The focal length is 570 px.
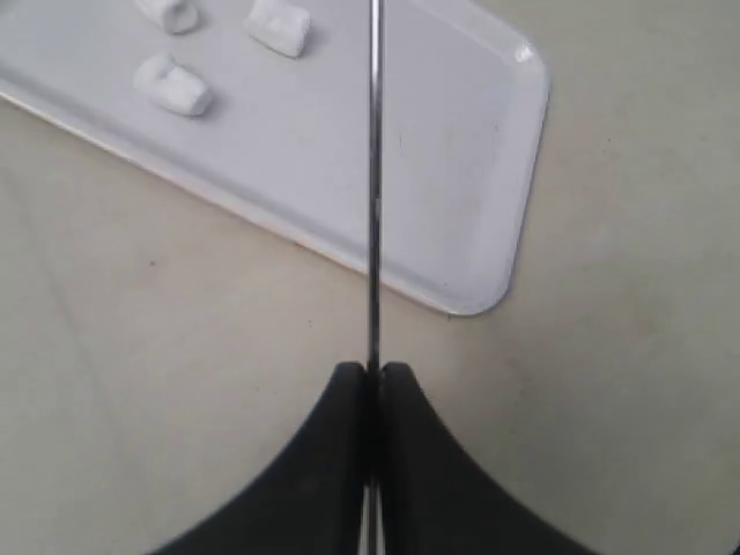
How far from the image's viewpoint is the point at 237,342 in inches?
8.51

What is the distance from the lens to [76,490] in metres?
0.179

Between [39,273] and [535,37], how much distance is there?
31.2 centimetres

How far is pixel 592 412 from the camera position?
27.4 centimetres

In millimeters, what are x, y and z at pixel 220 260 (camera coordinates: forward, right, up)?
(226, -59, -4)

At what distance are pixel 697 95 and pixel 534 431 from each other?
0.307m

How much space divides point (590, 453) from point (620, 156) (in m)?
0.187

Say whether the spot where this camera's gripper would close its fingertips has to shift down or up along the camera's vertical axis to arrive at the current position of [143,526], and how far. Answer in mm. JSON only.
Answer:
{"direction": "down", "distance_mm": 55}

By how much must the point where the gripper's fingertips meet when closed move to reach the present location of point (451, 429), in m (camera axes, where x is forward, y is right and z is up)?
(0.120, 0.033, -0.043)

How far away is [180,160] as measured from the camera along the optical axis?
23.4 centimetres

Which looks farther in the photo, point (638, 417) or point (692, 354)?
point (692, 354)

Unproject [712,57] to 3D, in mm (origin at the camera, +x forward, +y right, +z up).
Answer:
(454, 272, 153)

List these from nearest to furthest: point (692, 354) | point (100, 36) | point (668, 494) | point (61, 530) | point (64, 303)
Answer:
point (61, 530)
point (64, 303)
point (100, 36)
point (668, 494)
point (692, 354)

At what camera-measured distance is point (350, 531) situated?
0.065m

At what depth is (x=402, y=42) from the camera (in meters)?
0.311

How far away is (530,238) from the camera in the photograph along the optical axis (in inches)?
11.79

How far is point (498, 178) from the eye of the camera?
0.304 meters

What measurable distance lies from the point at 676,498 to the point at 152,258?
0.867 feet

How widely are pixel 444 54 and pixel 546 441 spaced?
20.9 cm

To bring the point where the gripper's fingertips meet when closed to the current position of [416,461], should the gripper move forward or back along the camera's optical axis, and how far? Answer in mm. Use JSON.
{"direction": "back", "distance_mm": 41}

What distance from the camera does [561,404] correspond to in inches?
10.56

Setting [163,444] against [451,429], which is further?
[451,429]

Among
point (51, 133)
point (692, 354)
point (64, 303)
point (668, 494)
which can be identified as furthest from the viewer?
point (692, 354)

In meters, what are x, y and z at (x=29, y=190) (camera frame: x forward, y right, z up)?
(0.206, -0.121, 0.022)

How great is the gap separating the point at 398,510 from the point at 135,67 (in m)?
0.226

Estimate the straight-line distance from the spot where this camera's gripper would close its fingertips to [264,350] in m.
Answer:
0.108
